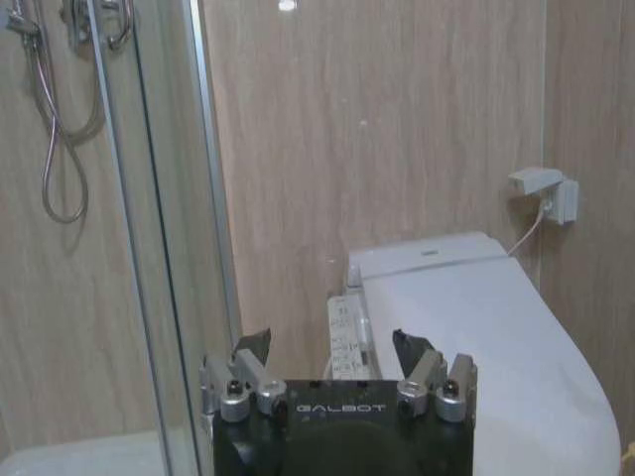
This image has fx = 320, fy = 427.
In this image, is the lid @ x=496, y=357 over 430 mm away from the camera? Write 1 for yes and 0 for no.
1
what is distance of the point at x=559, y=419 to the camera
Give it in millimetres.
Looks like 602 mm.
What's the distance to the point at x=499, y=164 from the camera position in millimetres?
I'd estimate 1086 mm.
